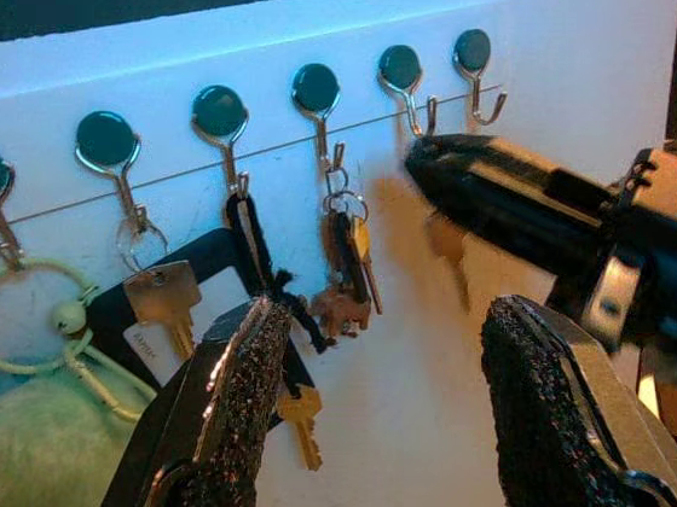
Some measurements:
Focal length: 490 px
Measure the surface at (521, 216) to the keys near (346, 262), straight line. Measure in cm. Format: JSON
=> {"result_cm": 7.7}
Measure the surface at (149, 429) to the surface at (556, 23), straight line. Measure in cm. Format: JSON
=> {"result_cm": 27.7}
Measure the surface at (39, 493) to the surface at (586, 250), straight line. Measure in cm. Format: JSON
=> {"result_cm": 20.1}
